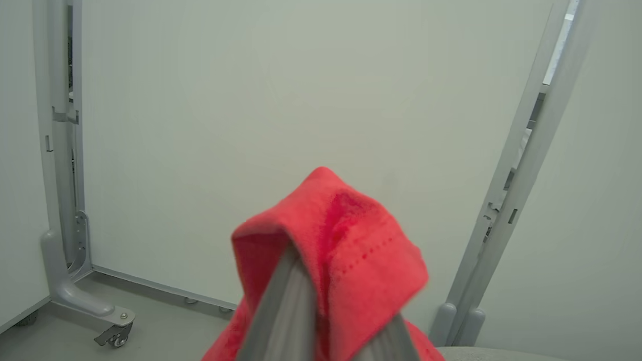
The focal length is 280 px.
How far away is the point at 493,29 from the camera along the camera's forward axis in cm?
49.9

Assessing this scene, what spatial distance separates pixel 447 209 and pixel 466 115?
205 millimetres

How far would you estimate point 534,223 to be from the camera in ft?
1.964

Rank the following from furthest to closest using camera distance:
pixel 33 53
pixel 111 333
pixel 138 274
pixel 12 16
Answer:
1. pixel 138 274
2. pixel 111 333
3. pixel 33 53
4. pixel 12 16

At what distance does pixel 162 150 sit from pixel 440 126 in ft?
2.071

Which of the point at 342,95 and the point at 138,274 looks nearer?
the point at 342,95

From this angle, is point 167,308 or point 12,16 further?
point 167,308

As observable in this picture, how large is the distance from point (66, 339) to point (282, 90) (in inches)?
30.47

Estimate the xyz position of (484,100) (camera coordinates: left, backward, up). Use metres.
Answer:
(-0.324, -0.546, 0.158)

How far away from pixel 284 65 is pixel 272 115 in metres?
0.106

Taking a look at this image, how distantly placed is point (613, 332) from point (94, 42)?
1378mm

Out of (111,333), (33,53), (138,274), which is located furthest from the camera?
(138,274)

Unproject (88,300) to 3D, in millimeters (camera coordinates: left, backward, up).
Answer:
(553, -648, -287)

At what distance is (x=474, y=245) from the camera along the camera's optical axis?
63.2cm

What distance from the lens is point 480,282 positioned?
0.650 m

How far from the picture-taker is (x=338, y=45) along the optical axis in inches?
21.24

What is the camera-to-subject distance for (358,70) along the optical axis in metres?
0.551

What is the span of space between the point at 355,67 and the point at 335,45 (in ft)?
0.191

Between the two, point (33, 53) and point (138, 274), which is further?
point (138, 274)

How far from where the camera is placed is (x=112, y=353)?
0.635 meters

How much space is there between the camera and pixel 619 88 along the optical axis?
0.499m

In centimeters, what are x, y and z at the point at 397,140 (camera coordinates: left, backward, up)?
(-16.2, -58.8, 8.5)

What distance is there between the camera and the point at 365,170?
0.614 metres
